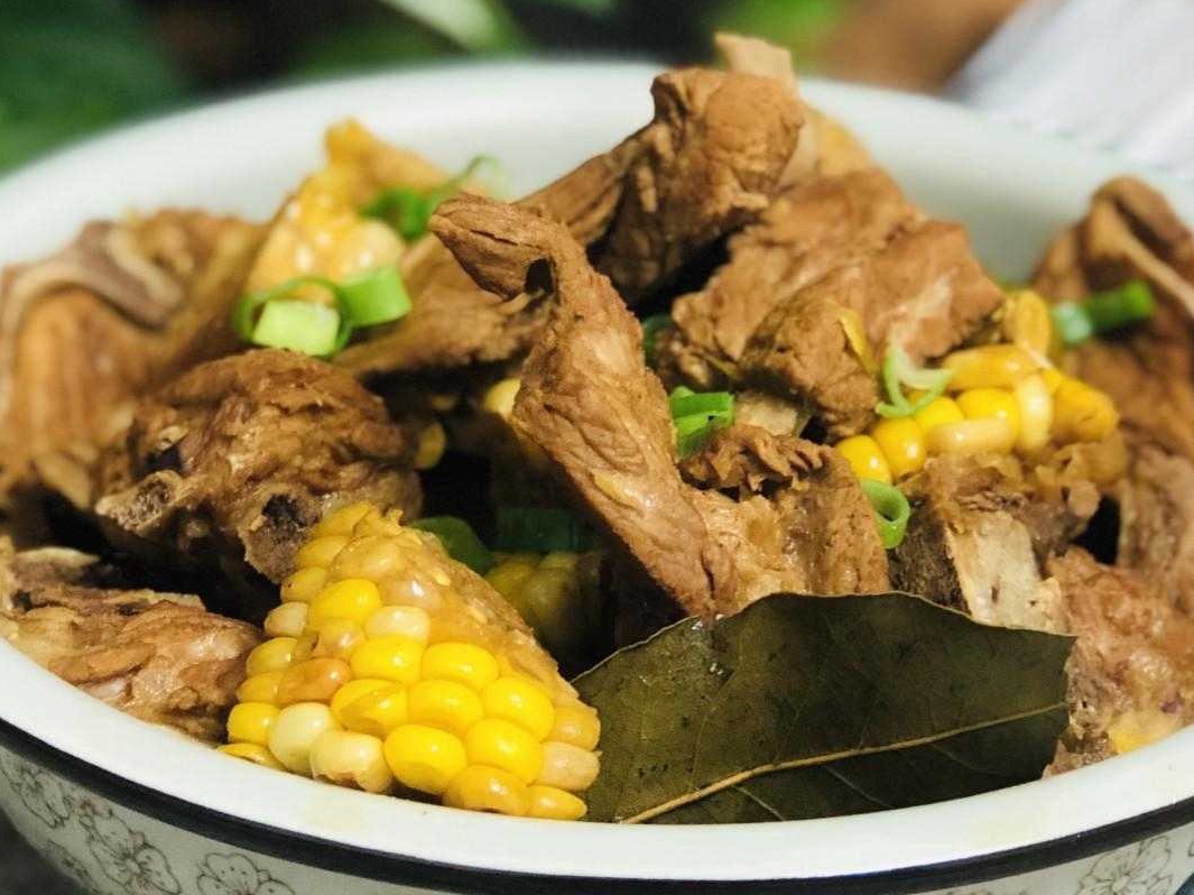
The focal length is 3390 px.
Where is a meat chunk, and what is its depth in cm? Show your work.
Pixel: (631, 204)
Edges: (353, 370), (802, 101)
Span in the image = √((802 − 353)² + (370 − 101)²) = 523 px
Real span ≈ 7.3 cm
Distance = focal length × real span / span in the image = 3390 × 7.3 / 523 = 47.3 cm
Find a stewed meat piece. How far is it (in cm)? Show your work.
Pixel: (248, 464)
Edges: (95, 505), (398, 426)
Span in the image = √((398 − 95)² + (505 − 426)²) = 313 px
Real span ≈ 4.3 cm
Distance = focal length × real span / span in the image = 3390 × 4.3 / 313 = 46.6 cm
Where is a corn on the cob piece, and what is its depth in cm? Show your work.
Pixel: (409, 677)
Edges: (275, 610), (593, 776)
Span in the image = √((593 − 275)² + (776 − 610)²) = 359 px
Real span ≈ 4.4 cm
Distance = focal length × real span / span in the image = 3390 × 4.4 / 359 = 41.5 cm
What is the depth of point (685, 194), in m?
0.47
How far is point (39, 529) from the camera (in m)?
0.49
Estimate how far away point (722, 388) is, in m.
0.47
